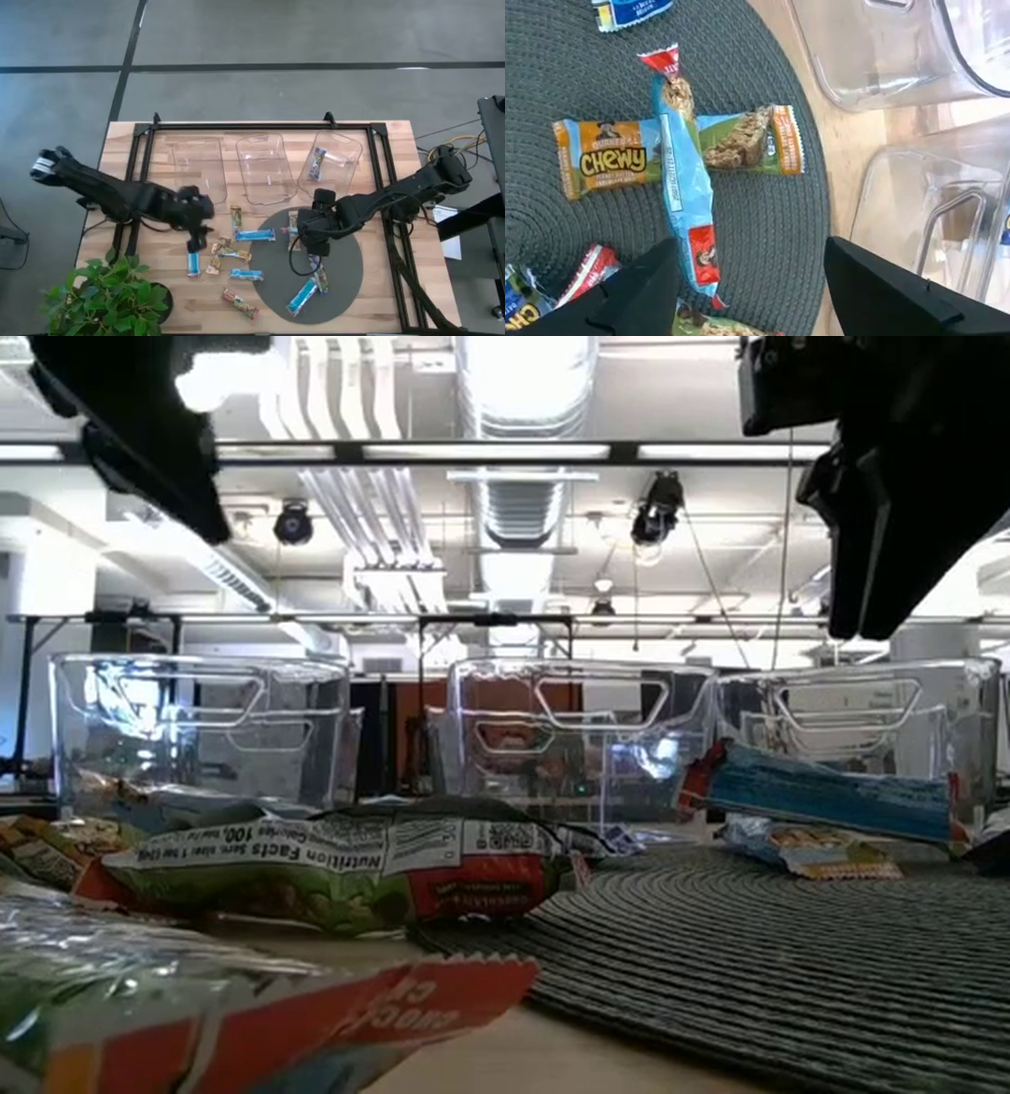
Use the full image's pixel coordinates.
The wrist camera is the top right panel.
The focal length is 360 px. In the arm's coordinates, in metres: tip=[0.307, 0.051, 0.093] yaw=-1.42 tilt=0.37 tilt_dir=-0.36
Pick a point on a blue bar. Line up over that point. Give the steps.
Blue bar: pixel (686, 187)
Spot straight below the gripper: (712, 223)
Gap right in the image ≈ -0.018 m
Gap up in the image ≈ 0.021 m
Image right, in the arm's axes = (cos(yaw), sin(yaw)) = (cos(-1.42), sin(-1.42)) = (0.150, -0.989)
Image up, in the arm's axes = (-sin(yaw), cos(yaw)) = (0.989, 0.150)
Move = gap right × image right + gap up × image up = -0.018 × (0.150, -0.989) + 0.021 × (0.989, 0.150) = (0.018, 0.021) m
Target = tip + move = (0.307, 0.051) + (0.018, 0.021) = (0.325, 0.072) m
Distance to move = √(0.018² + 0.021²) = 0.028 m
Lined up before the move (within 0.02 m)? 0.028 ≥ 0.02, so no
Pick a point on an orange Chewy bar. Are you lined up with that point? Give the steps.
Orange Chewy bar: pixel (614, 159)
Spot straight below the gripper: (712, 223)
Gap right in the image ≈ -0.053 m
Gap up in the image ≈ 0.035 m
Image right, in the arm's axes = (cos(yaw), sin(yaw)) = (cos(-1.42), sin(-1.42)) = (0.150, -0.989)
Image up, in the arm's axes = (-sin(yaw), cos(yaw)) = (0.989, 0.150)
Move = gap right × image right + gap up × image up = -0.053 × (0.150, -0.989) + 0.035 × (0.989, 0.150) = (0.027, 0.058) m
Target = tip + move = (0.307, 0.051) + (0.027, 0.058) = (0.334, 0.109) m
Distance to move = √(0.027² + 0.058²) = 0.064 m
Lined up (within 0.02 m)? 0.064 ≥ 0.02, so no
